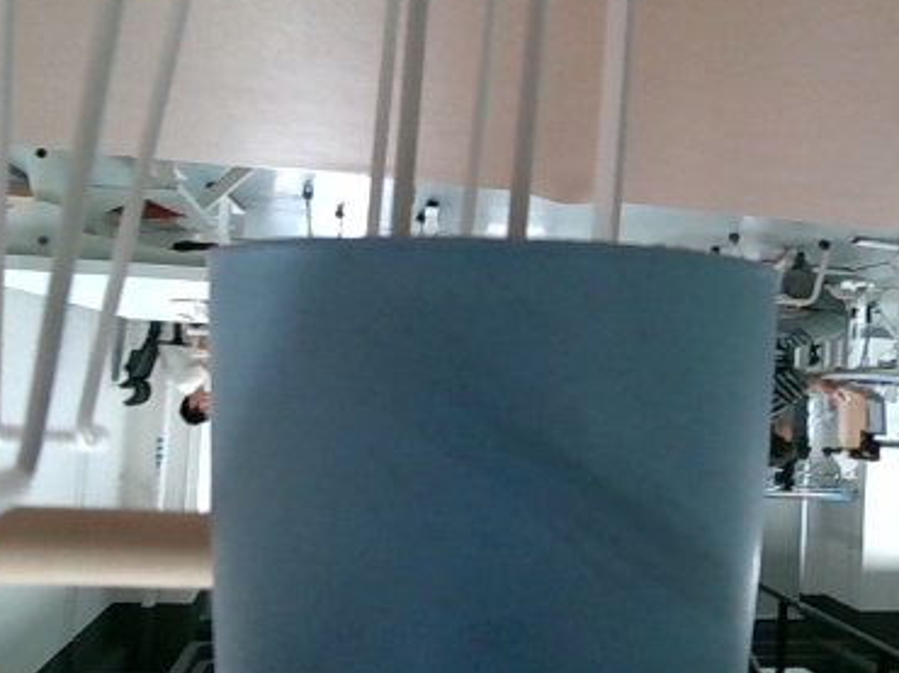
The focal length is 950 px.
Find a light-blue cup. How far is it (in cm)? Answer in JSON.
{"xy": [492, 445], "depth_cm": 10.9}
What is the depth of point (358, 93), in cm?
44.8
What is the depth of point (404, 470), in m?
0.111
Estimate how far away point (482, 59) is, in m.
0.369
